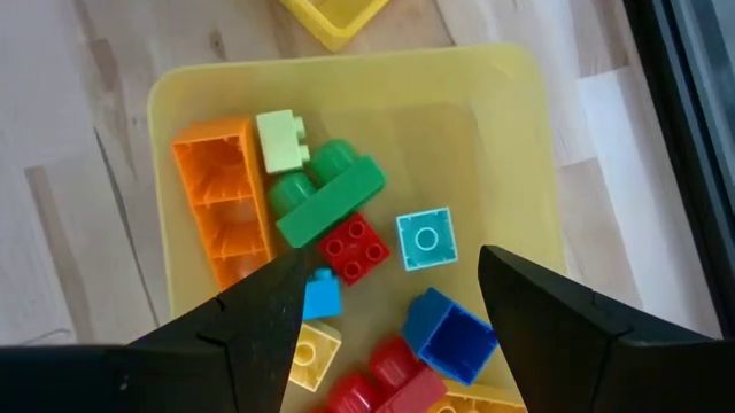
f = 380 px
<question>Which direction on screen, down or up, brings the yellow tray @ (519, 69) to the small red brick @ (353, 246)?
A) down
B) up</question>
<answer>A</answer>
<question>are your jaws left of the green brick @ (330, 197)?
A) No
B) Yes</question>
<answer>A</answer>
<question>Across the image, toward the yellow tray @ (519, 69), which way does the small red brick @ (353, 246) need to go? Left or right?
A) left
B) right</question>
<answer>B</answer>
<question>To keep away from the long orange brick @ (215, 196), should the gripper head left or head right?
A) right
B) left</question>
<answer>A</answer>
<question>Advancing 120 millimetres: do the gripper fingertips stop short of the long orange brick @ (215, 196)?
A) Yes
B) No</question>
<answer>B</answer>
